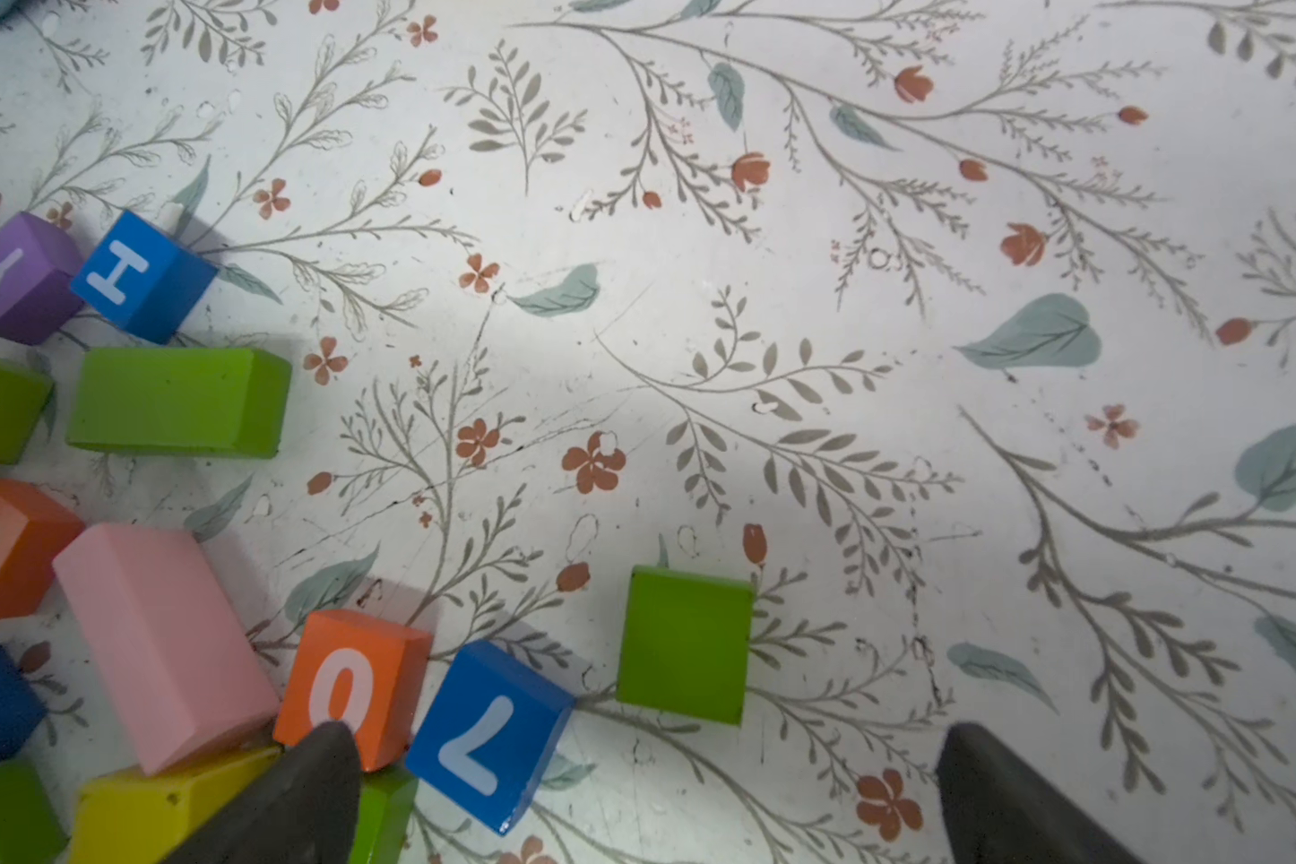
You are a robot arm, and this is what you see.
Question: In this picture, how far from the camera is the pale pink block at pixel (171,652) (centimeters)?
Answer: That's 15.0 cm.

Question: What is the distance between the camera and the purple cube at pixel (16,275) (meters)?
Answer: Close to 0.199 m.

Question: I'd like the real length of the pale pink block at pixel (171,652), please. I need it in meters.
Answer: It measures roughly 0.062 m.

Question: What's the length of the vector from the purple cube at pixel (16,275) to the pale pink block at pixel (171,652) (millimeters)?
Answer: ~142 mm

